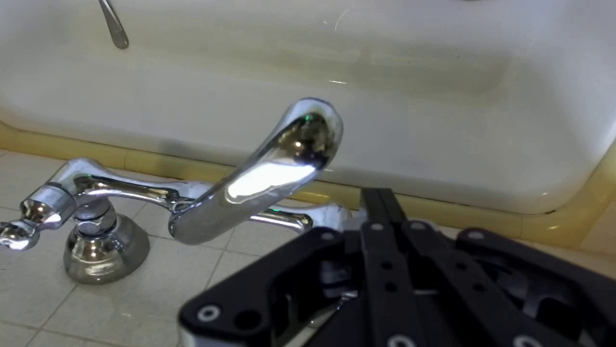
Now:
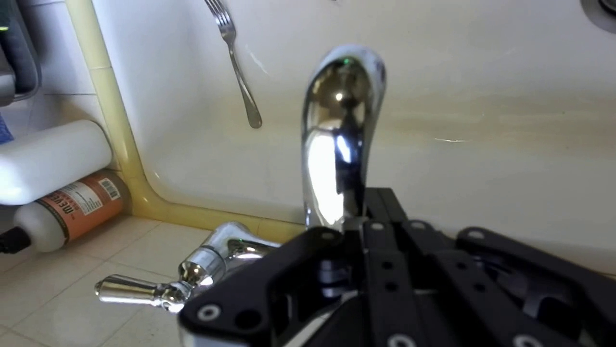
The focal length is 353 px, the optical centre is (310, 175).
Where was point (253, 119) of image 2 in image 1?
[117, 38]
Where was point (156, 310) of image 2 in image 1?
[7, 245]
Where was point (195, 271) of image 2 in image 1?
[39, 209]
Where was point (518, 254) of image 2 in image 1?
on the gripper
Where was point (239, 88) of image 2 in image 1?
[98, 1]
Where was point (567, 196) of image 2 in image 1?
[400, 135]
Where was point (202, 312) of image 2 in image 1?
on the gripper
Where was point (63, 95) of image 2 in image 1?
out of view
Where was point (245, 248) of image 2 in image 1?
[96, 185]
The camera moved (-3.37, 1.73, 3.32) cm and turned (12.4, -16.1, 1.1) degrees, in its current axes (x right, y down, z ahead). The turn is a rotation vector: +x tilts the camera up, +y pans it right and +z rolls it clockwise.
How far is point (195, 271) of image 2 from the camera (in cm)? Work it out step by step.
In image 1: (39, 209)
Lens distortion: small
Corrected for the turn = (39, 209) rotated by (-12.4, 16.1, -1.1) degrees = (165, 282)
Disparity in x = 165 - 195 = -30 px
Pixels from centre = 165 - 310 = -145 px
Depth = (focal length * move right - pixels from centre * move ahead) / disparity = (353 * (-3.37) - (-145) * 3.32) / (-30) = (-1189.61 - (-481.4)) / (-30) = -708.21 / (-30) = 23.6 cm
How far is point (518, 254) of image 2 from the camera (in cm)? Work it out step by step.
In image 1: it moves with the camera, so can't triangulate
Depth by eye ≈ 10.9 cm
